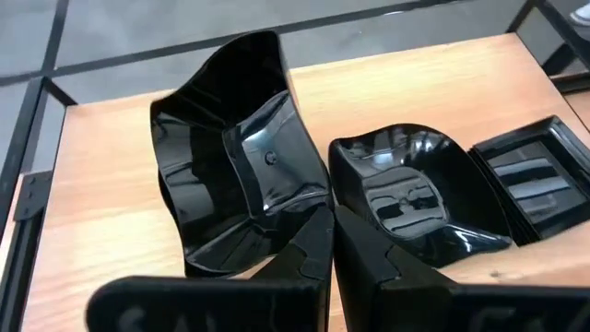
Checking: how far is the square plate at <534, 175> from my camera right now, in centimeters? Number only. 17.5
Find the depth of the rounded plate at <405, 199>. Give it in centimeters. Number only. 17.2
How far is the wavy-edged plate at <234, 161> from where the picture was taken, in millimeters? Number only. 150
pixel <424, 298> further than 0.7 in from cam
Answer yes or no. yes
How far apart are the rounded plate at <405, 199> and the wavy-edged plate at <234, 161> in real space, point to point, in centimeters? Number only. 9.8
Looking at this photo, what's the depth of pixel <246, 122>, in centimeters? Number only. 14.9
